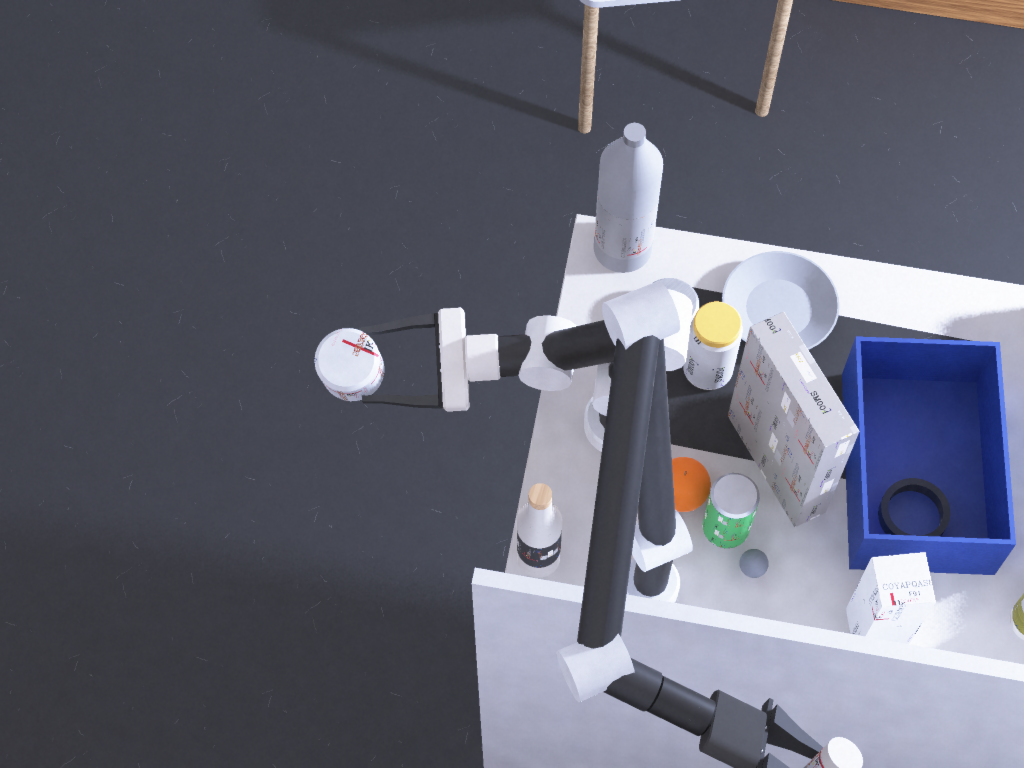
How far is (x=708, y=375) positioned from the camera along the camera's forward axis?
8.514 feet

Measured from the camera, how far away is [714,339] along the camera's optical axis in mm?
2513

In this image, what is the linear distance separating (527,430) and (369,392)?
1029 millimetres

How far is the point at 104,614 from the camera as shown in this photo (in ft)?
11.165

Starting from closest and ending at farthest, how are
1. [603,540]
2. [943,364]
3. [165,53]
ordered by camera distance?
[603,540] < [943,364] < [165,53]

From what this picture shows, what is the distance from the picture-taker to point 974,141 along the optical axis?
385.1 cm

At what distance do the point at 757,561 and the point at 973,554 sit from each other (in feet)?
0.943

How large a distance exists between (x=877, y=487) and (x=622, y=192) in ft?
1.802

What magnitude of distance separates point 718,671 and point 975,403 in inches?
25.12

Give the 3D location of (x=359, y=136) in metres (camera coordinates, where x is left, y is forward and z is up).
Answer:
(0.322, 3.859, 0.523)

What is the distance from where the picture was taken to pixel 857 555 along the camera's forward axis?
97.43 inches

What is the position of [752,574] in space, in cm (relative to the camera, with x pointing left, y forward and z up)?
(-32.8, 249.4, -26.0)

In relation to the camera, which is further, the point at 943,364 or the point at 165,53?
the point at 165,53

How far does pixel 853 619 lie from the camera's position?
2457 mm

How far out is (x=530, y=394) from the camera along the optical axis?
359.7 centimetres

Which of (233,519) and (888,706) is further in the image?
(233,519)

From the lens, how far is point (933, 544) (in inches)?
95.48

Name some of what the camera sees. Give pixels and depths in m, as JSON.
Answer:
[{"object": "plate", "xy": [786, 291], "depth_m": 2.709}, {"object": "can", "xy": [730, 510], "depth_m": 2.432}]
